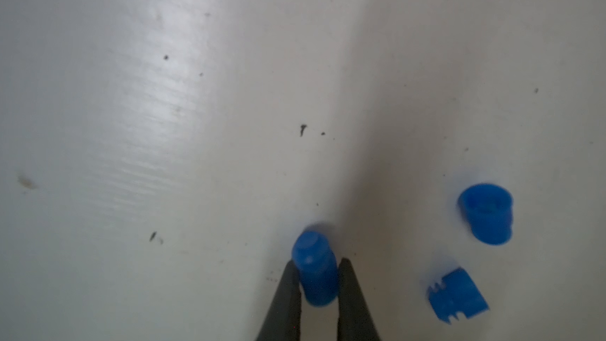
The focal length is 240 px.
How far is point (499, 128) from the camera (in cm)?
9.6
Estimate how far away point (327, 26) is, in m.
0.077
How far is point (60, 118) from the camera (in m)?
0.074
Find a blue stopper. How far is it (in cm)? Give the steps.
Pixel: (314, 261)
Endpoints: (299, 273), (336, 261)
Span in pixels = √((336 - 299)² + (273 - 261)²) = 39 px
Real span ≈ 1.4 cm
Depth = focal length · real span / span in pixels = 240 · 1.4 / 39 = 8.6 cm
